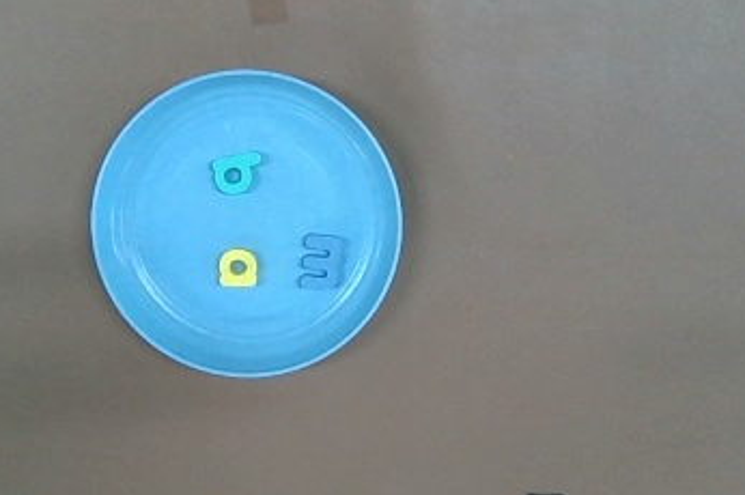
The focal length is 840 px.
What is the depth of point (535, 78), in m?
0.548
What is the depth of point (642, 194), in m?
0.560
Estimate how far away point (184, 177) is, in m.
0.546
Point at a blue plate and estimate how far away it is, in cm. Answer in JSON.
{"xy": [248, 216], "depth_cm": 55.1}
